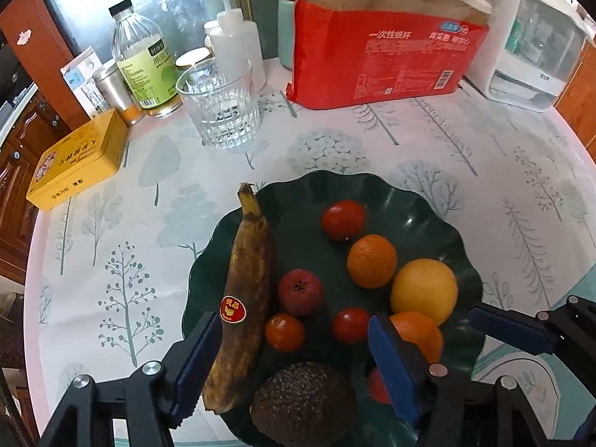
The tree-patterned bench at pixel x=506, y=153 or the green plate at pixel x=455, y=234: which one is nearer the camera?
The green plate.
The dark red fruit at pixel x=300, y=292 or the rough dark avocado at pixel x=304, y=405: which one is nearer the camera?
The rough dark avocado.
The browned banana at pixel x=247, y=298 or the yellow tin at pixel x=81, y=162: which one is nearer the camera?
The browned banana.
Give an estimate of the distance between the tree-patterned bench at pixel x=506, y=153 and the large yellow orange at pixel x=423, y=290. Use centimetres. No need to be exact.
29 cm.
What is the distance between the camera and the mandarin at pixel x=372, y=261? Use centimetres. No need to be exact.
18 cm.
